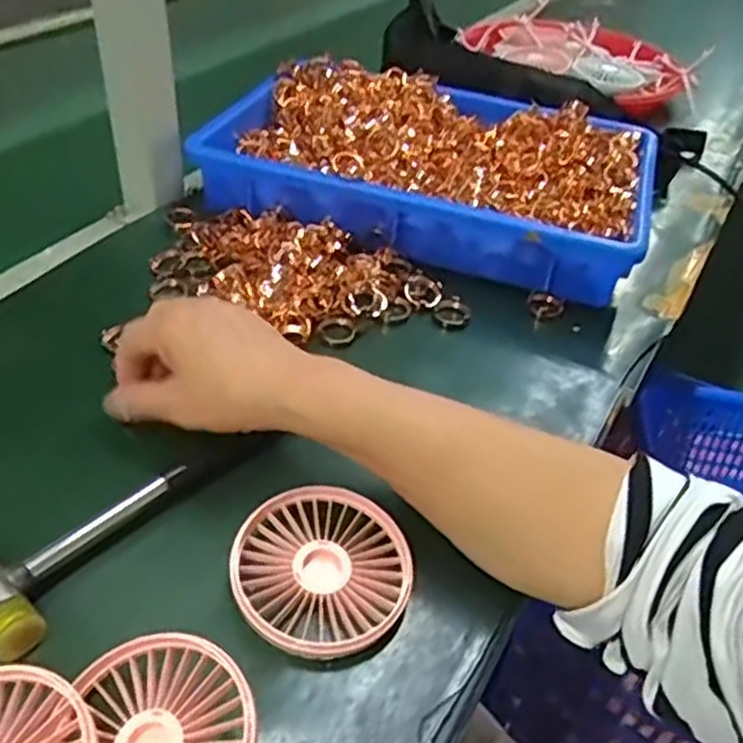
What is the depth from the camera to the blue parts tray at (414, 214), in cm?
63.9
